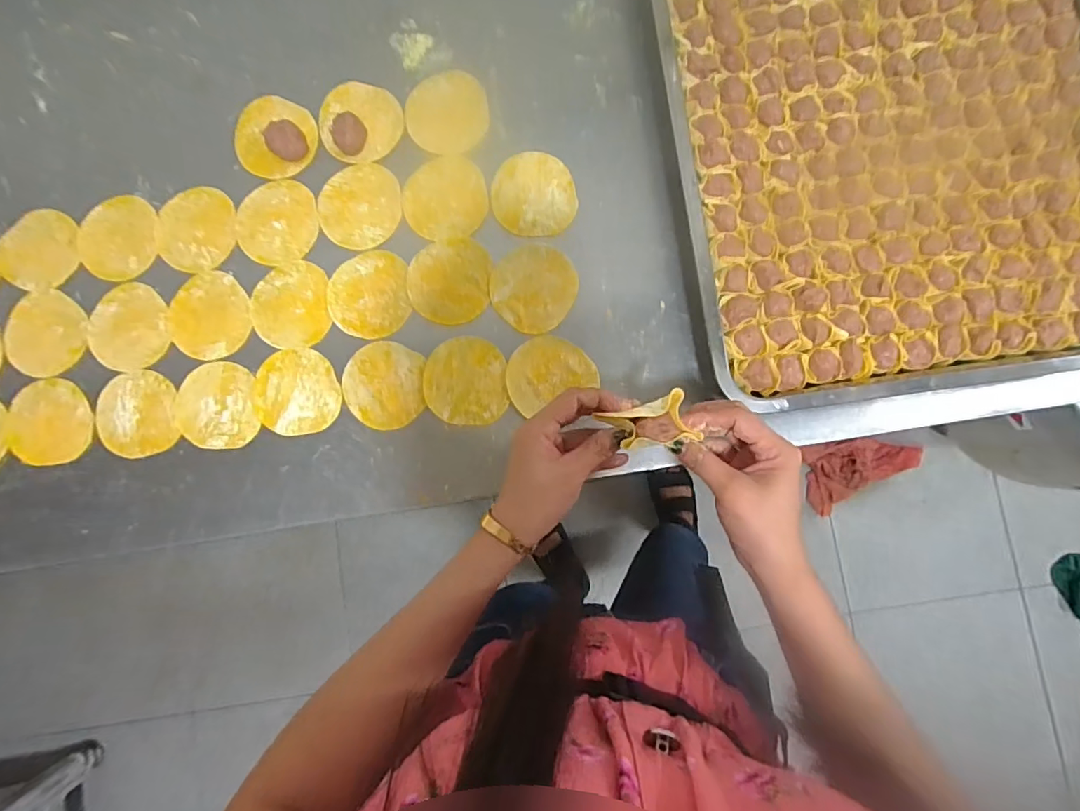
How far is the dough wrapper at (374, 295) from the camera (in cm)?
49.5
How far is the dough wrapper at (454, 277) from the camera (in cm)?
49.0
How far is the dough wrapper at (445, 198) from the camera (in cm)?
49.7
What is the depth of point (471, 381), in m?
0.48
